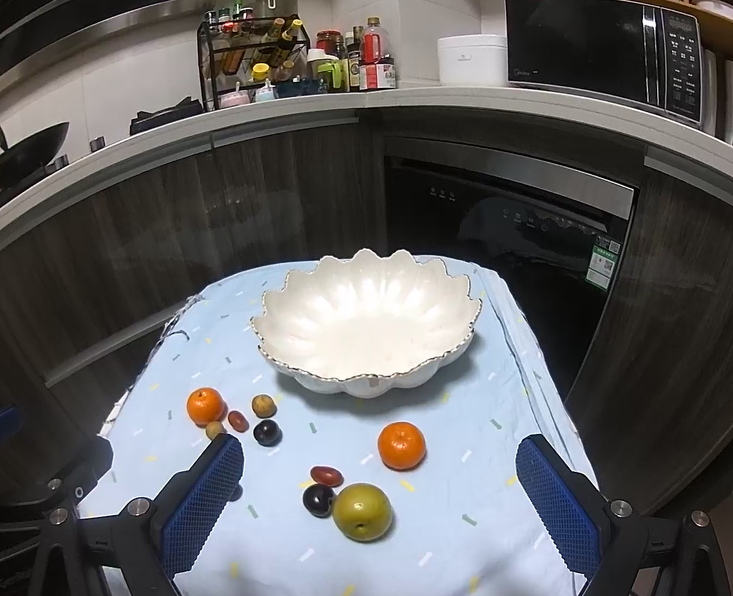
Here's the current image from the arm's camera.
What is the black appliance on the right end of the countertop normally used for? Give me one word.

Heating

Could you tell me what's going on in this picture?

Two gripper jaws hover over a cloth-covered table in a kitchen, where small fruits lie scattered in front of an empty, wavy-edged bowl.

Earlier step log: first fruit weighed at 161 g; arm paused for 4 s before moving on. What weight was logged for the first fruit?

161 g

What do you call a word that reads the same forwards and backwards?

A palindrome

Distance from the built-in oven @ 505,234 to the white scalloped bowl @ 370,326 in centimetres?

About 32.5 cm

Taking the green-yellow pear @ 363,512 as the reference, how far behind it is the built-in oven @ 505,234 in depth in centimetres?

About 37.6 cm

From the camera's point of view, is the white scalloped bowl @ 370,326 more than 98 cm away?

No

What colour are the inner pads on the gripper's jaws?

Dark blue

